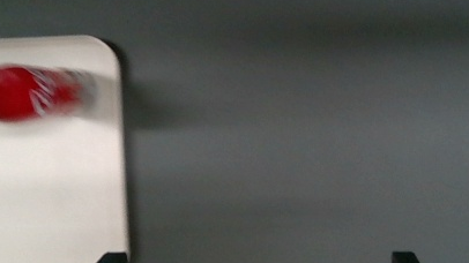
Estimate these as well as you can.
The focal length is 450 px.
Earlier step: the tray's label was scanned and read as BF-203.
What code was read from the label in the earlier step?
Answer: BF-203
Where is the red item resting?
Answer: On the pale tray
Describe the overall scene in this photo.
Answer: A pale tray with a rounded corner sits at the left on a plain dark grey surface. A blurry red object with white markings and a silvery or clear end lies on it, partly cut off by the photo's edge. Two small dark tips, likely the gripper's, show along the bottom edge.
By how much should the gripper move forward to bring its tips level with the tray at (12, 198)?
Answer: About 32.6 cm, forward only.
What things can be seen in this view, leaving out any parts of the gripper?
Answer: A red object with white markings, a pale tray, a dark grey surface
